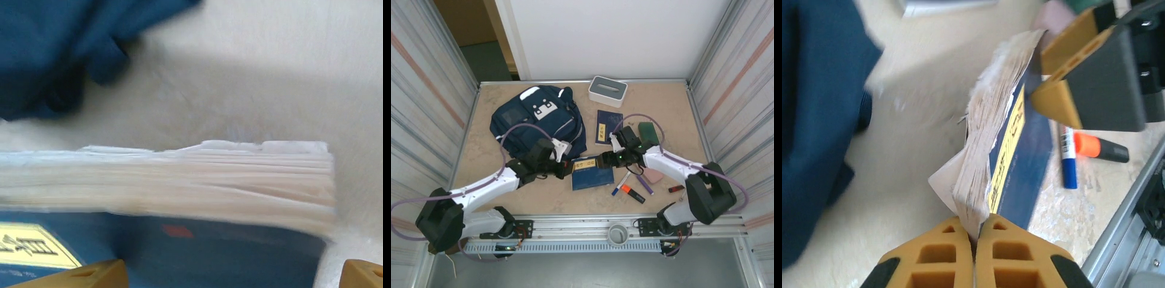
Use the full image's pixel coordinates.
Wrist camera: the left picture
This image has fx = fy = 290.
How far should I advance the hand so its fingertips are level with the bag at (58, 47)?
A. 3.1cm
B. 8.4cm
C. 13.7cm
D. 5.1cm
B.
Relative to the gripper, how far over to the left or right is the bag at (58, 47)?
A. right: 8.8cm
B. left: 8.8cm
B.
